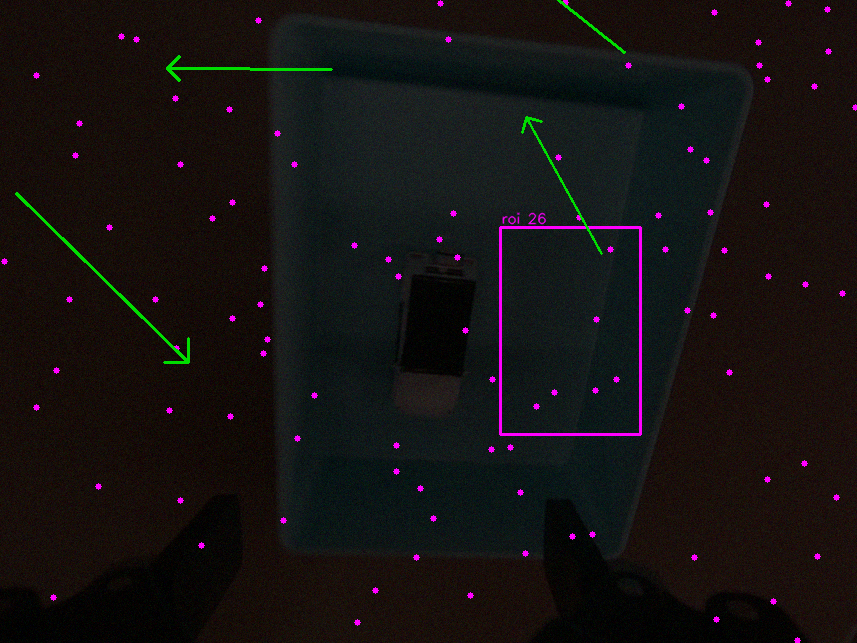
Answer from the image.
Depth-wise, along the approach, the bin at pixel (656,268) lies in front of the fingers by 17.7 cm.
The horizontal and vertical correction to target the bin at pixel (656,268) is 15.7 cm to the right and 7.5 cm up.
